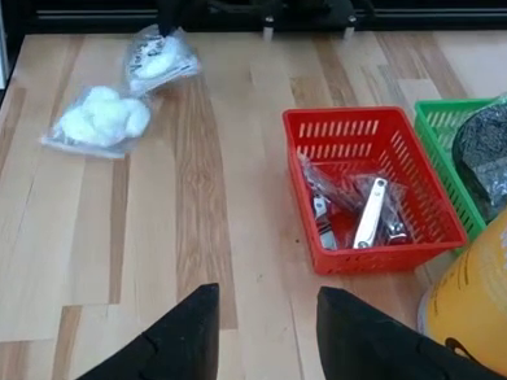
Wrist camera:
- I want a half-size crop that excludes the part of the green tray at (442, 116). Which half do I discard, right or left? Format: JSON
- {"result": "right"}
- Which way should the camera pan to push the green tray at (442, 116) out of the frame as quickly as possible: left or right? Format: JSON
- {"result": "left"}
